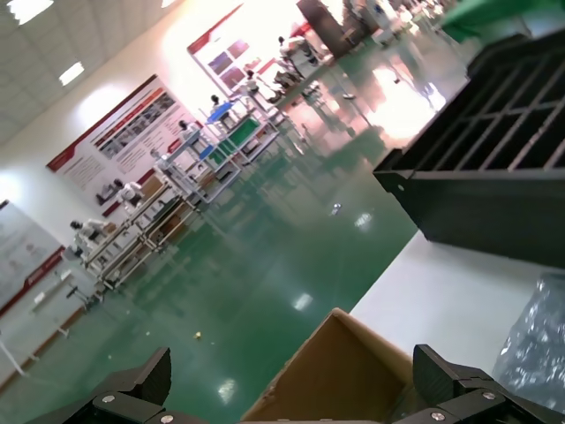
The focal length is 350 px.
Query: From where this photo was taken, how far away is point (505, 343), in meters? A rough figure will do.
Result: About 0.38 m
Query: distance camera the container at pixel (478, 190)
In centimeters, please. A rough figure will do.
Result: About 39 cm
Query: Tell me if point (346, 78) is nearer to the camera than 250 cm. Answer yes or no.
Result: No
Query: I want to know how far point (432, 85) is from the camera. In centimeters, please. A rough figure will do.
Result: About 340 cm
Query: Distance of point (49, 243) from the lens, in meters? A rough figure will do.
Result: About 5.98 m
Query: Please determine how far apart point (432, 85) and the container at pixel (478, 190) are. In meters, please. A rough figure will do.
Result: About 3.49 m
